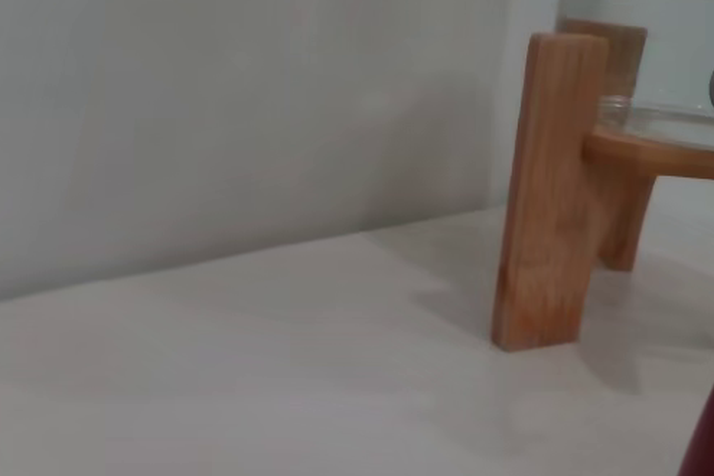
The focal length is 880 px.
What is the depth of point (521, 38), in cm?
58.0
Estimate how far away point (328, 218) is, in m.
0.523
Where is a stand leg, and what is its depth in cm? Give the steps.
Location: (563, 202)
Edge pixels: (547, 343), (587, 36)
Span in the image = √((587 - 547)² + (343 - 36)²) = 310 px
Actual span ≈ 13.9 cm
Distance = focal length × actual span / span in the image = 880 × 13.9 / 310 = 39.5 cm
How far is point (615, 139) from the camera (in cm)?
36.8
